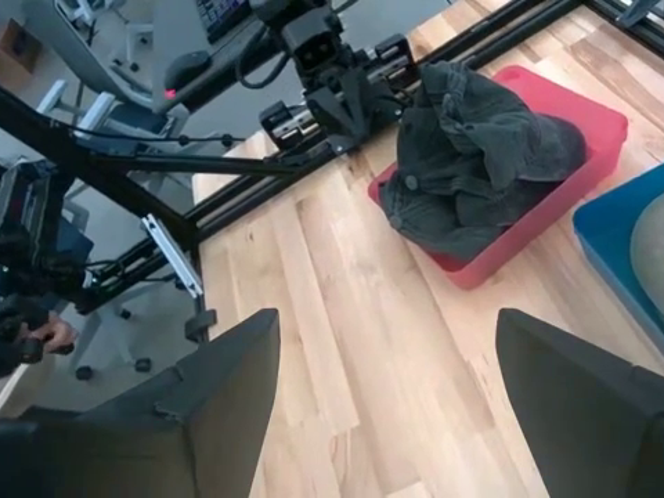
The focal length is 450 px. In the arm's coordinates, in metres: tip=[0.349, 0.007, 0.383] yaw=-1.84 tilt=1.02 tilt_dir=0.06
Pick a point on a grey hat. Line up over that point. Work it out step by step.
Grey hat: pixel (489, 154)
Going straight down, the gripper lands at: (563, 485)
Offset right in the image ≈ 0.013 m (measured parallel to the ground, though from here the point appears left of the landing spot)
Offset up in the image ≈ 0.277 m
Image right, in the arm's axes = (cos(yaw), sin(yaw)) = (cos(-1.84), sin(-1.84)) = (-0.266, -0.964)
Image up, in the arm's axes = (-sin(yaw), cos(yaw)) = (0.964, -0.266)
Move = offset right * image right + offset up * image up = 0.013 * (-0.266, -0.964) + 0.277 * (0.964, -0.266) = (0.264, -0.086) m
New position = tip + move = (0.349, 0.007) + (0.264, -0.086) = (0.613, -0.079) m
Length of the move = sqrt(0.264^2 + (-0.086)^2) = 0.278 m
Lined up before the move (within 0.02 m)? 0.278 >= 0.02, so no
